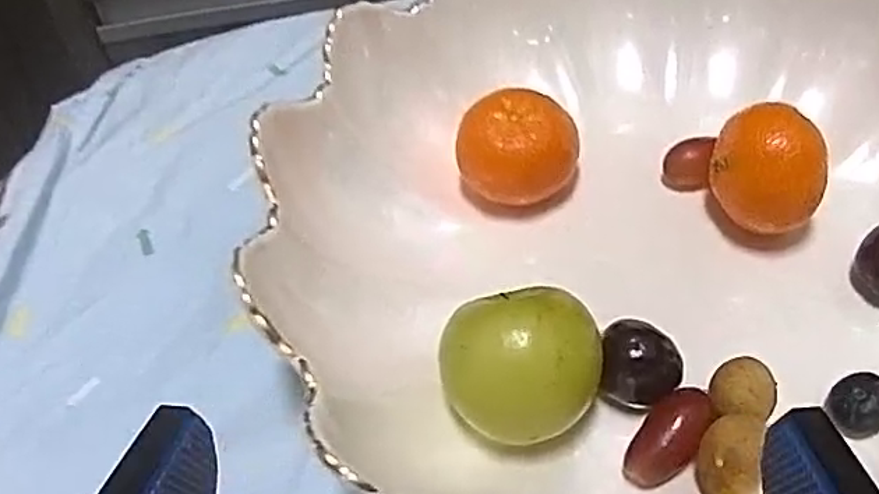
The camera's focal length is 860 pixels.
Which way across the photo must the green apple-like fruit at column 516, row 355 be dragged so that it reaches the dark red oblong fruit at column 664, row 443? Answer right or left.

right

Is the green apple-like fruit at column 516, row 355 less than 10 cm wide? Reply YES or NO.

YES

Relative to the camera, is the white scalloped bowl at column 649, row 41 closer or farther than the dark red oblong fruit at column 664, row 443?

farther

